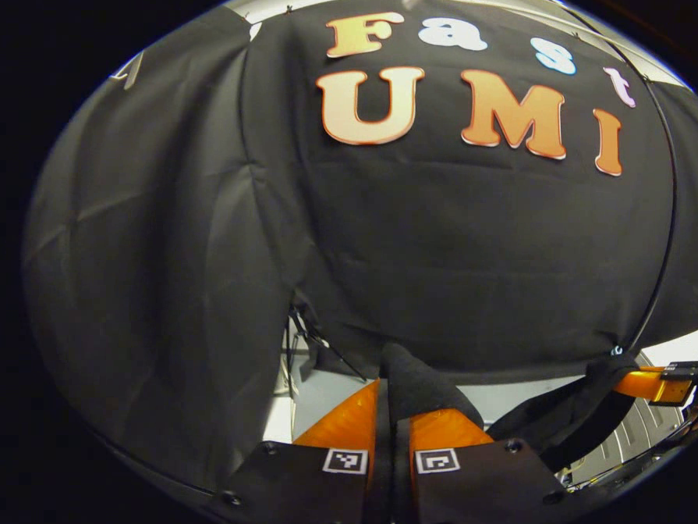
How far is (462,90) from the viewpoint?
0.544 meters

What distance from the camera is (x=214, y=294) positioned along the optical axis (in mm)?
671

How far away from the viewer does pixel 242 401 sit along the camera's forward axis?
0.673 m

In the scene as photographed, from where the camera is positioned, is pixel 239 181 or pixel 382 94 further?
pixel 239 181

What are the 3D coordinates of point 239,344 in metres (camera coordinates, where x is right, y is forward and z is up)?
(-0.371, 0.722, -0.297)

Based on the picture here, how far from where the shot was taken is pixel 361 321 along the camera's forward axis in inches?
37.28

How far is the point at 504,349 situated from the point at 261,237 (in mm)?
1064

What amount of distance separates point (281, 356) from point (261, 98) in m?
1.198

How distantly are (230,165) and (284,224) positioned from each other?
1.123ft

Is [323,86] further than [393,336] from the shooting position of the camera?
No

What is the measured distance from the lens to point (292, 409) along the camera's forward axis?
2.659ft

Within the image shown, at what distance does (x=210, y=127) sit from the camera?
0.672 m

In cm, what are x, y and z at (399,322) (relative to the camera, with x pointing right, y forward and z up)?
(18.5, 89.2, -25.5)

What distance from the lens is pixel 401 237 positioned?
783mm

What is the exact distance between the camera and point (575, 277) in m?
0.617

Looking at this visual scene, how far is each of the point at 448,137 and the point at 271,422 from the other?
1.276 metres

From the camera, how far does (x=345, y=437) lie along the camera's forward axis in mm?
77

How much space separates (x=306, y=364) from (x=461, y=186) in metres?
1.014

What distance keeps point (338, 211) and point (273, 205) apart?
0.882ft

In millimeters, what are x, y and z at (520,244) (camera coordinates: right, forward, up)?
(541, 657, 71)

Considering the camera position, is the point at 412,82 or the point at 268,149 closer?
the point at 412,82
